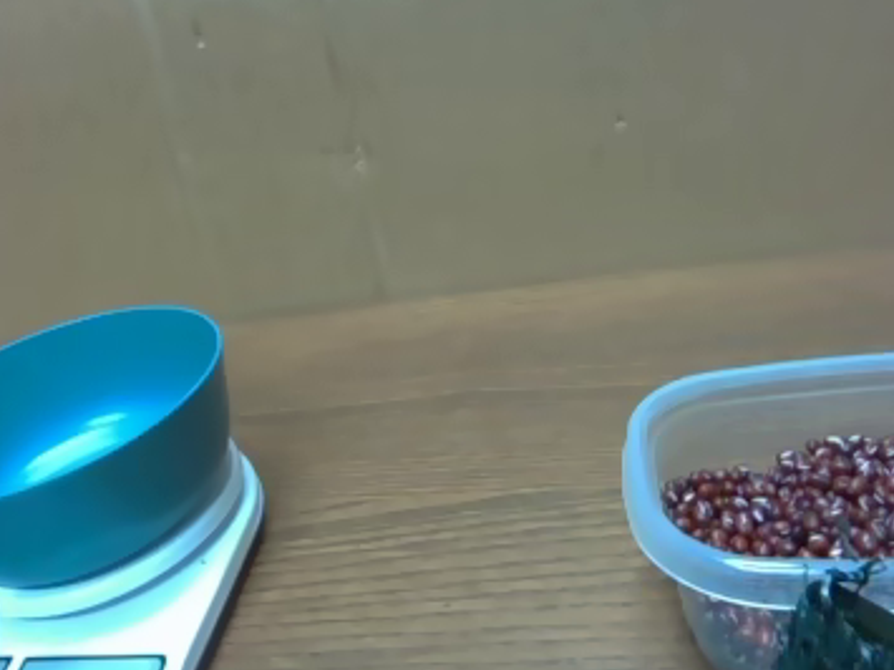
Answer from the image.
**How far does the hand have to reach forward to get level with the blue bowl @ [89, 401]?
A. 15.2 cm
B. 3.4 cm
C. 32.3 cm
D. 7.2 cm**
C

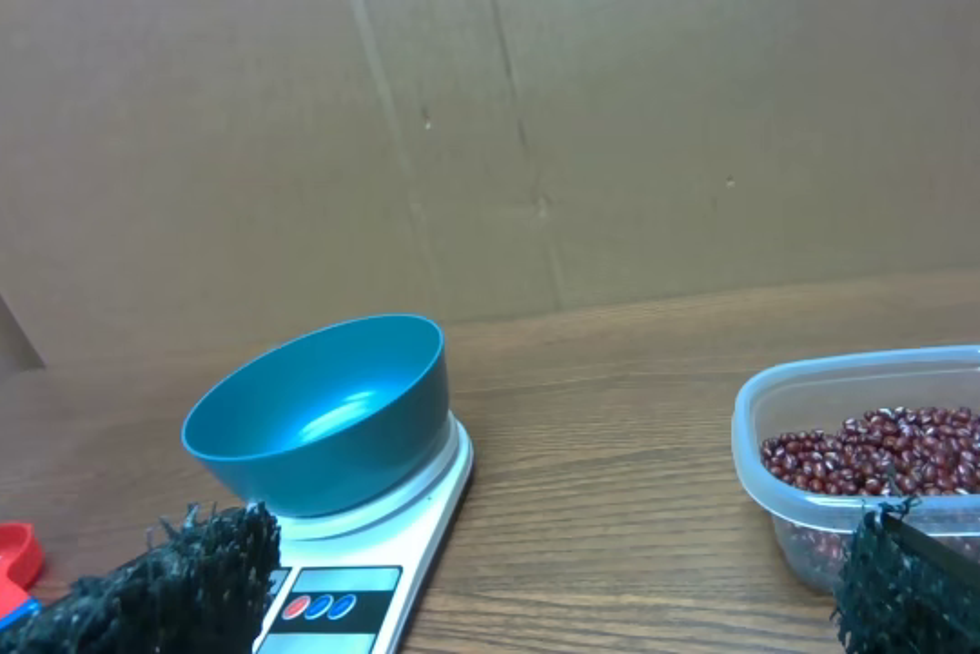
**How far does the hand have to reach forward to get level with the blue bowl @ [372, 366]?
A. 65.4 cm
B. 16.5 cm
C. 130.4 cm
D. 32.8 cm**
D

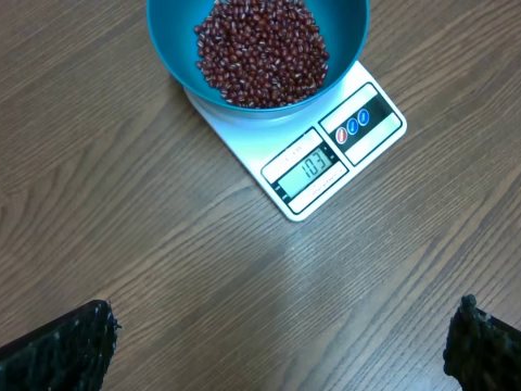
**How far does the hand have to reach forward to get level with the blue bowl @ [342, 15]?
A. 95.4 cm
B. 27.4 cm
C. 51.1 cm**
B

